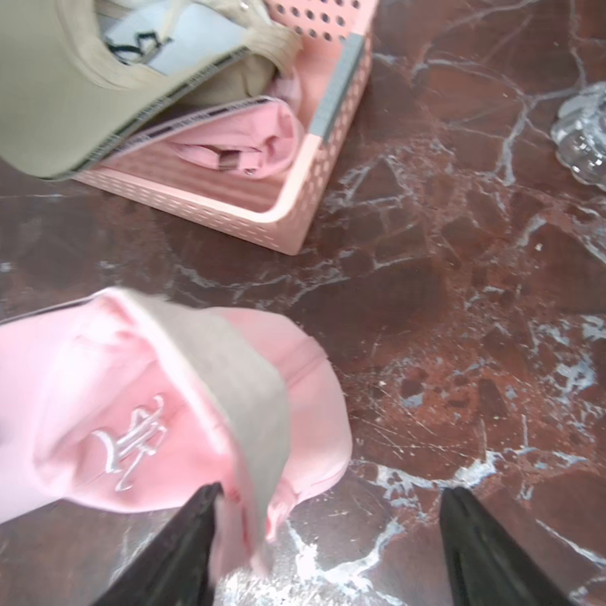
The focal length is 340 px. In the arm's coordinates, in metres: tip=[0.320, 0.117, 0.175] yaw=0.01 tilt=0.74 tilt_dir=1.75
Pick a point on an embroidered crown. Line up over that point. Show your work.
Embroidered crown: pixel (66, 409)
Where the gripper would land: (366, 440)
Gap right in the picture ≈ -0.115 m
Gap up in the picture ≈ 0.020 m
Picture right, in the arm's axes = (cos(yaw), sin(yaw)) = (cos(0.01), sin(0.01)) = (1.000, 0.010)
Picture up, in the arm's axes = (-sin(yaw), cos(yaw)) = (-0.010, 1.000)
Move = gap right × picture right + gap up × picture up = -0.115 × (1.000, 0.010) + 0.020 × (-0.010, 1.000) = (-0.115, 0.019) m
Target = tip + move = (0.320, 0.117) + (-0.115, 0.019) = (0.205, 0.136) m
Length of the move = √((-0.115)² + 0.019²) = 0.117 m
Already lined up (within 0.02 m)? 0.117 ≥ 0.02, so no
